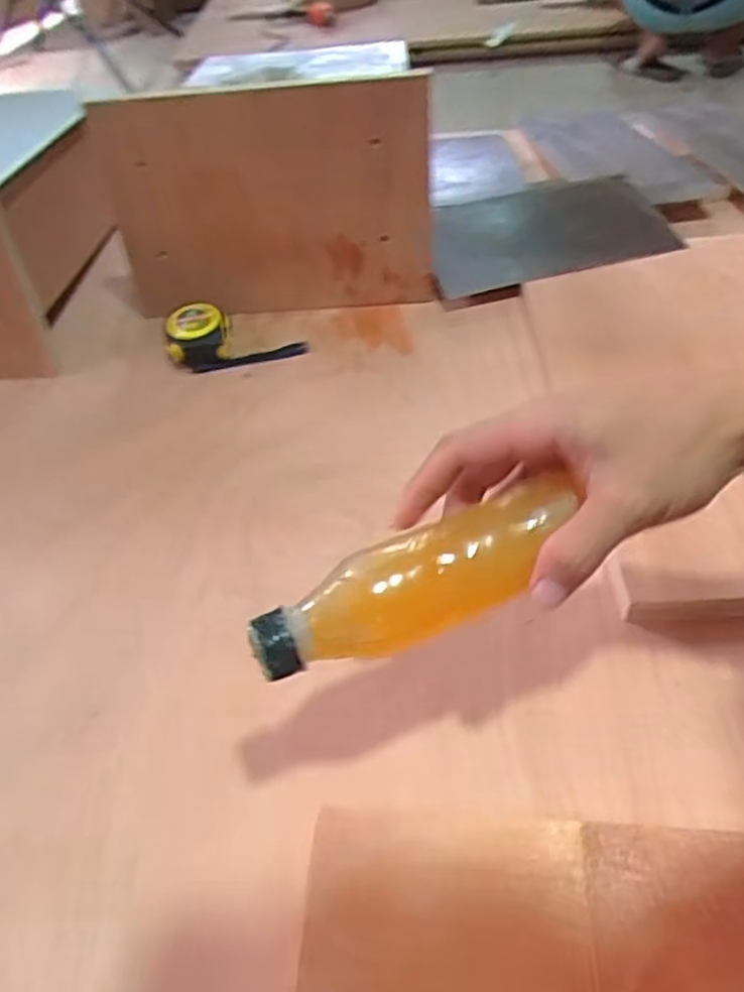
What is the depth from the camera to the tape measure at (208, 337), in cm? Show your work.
Edges: (174, 364), (306, 342)
Real span across the line of sight ≈ 13.4 cm
Span in the image = √((306 − 174)² + (364 − 342)²) = 134 px
Focal length ≈ 720 px
Distance = focal length × real span ÷ span in the image = 720 × 13.4 ÷ 134 = 72.0 cm
